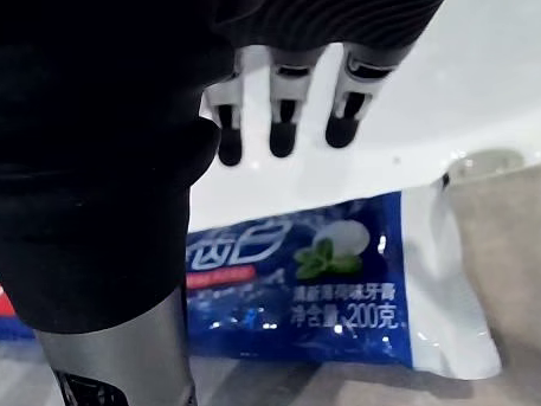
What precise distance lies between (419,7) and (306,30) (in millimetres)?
25

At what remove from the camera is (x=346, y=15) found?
2.99 inches

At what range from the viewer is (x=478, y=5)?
296 mm

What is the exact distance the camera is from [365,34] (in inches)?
3.32

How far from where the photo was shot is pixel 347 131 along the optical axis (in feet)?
0.531

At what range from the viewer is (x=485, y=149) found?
312 millimetres

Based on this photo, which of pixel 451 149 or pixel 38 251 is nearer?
pixel 38 251

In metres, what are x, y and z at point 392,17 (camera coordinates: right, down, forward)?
(0.027, -0.041, 0.078)

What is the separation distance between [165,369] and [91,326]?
0.063 feet

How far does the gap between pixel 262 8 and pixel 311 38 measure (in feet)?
0.055

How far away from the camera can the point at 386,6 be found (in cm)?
7.4

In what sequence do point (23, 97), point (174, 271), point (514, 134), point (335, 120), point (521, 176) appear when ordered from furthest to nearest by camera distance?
point (514, 134) → point (521, 176) → point (335, 120) → point (174, 271) → point (23, 97)

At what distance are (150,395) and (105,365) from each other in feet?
0.042

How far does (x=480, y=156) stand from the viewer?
1.018ft

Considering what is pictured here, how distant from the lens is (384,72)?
11.5 centimetres

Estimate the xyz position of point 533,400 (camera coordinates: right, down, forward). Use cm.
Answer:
(7.8, 5.8, 10.8)
